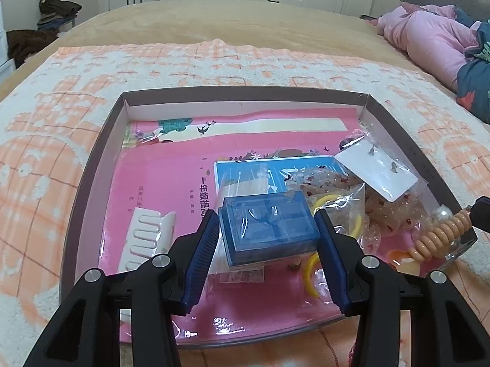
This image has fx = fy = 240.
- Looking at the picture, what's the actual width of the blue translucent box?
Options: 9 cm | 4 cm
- 4 cm
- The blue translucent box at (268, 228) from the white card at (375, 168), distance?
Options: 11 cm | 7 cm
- 11 cm
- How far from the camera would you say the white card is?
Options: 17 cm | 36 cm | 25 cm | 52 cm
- 17 cm
